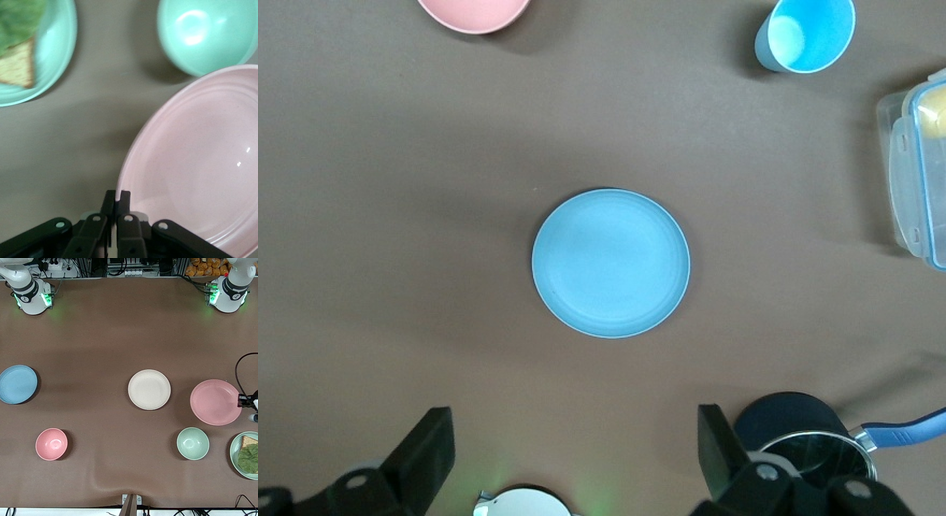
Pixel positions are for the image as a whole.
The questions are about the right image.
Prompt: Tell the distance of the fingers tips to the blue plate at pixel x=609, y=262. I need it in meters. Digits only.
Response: 0.382

